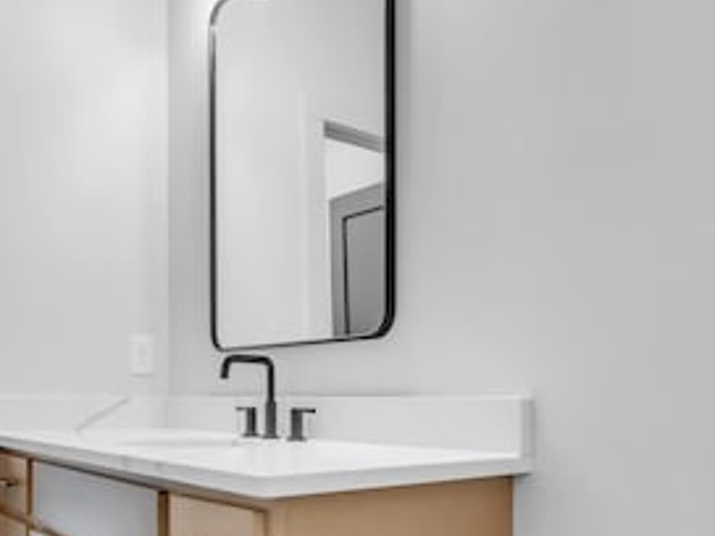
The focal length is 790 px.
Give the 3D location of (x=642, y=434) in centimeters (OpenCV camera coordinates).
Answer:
(42, 25, 117)

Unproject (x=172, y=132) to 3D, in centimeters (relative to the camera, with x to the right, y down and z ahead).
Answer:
(-57, -40, 243)

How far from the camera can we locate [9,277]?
6.79 feet

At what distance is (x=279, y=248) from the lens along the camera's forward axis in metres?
1.93

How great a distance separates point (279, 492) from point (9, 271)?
1416 millimetres

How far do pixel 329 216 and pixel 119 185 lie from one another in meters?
0.85

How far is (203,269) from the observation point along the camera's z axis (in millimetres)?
2246

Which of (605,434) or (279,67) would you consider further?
(279,67)

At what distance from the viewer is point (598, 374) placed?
124 cm

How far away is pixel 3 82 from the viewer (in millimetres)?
2139

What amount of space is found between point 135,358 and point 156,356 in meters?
0.07

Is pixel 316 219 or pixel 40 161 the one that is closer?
pixel 316 219

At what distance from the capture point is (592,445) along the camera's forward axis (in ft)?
4.05

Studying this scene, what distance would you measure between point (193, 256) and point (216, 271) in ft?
0.56

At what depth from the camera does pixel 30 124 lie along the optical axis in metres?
2.17

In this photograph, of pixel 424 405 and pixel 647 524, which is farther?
pixel 424 405

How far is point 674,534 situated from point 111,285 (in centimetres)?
167

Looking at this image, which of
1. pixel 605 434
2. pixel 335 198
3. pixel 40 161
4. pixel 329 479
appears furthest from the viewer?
pixel 40 161

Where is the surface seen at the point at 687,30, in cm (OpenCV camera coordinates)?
(45, -32, 120)

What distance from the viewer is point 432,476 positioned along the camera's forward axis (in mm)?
1162

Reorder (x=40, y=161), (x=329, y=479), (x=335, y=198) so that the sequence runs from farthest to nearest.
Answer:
1. (x=40, y=161)
2. (x=335, y=198)
3. (x=329, y=479)

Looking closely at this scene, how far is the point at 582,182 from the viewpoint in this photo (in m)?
1.31

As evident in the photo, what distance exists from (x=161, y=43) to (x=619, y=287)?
5.70 feet
